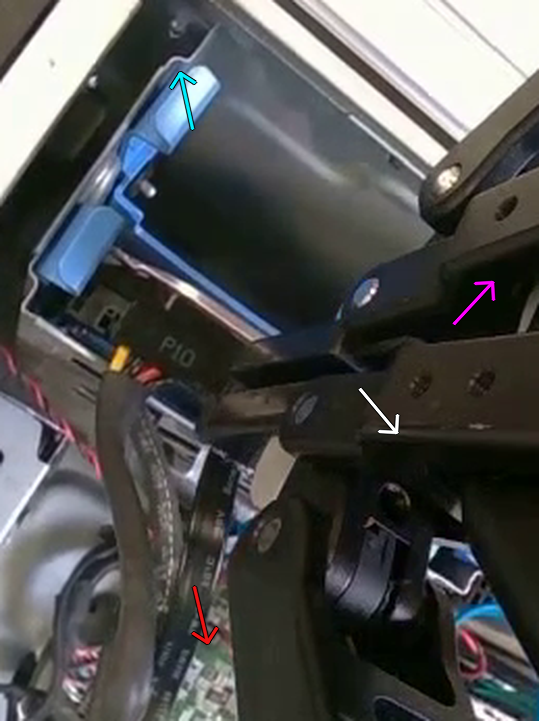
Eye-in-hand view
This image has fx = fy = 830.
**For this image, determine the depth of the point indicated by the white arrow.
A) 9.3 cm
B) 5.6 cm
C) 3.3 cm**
A

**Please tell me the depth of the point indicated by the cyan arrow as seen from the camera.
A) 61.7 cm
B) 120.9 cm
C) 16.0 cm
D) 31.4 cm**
C

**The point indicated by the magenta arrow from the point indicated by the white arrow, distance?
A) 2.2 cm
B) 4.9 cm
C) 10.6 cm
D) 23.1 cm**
A

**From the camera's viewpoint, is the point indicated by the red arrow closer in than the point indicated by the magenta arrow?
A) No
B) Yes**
A

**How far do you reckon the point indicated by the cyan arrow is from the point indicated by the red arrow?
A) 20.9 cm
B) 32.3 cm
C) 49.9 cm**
A

